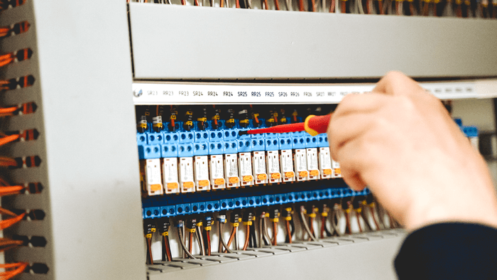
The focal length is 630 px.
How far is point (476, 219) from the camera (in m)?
0.61
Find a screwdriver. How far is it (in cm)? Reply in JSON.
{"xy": [305, 126], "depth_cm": 80.0}
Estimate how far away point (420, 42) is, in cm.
112.1
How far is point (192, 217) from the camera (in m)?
1.08
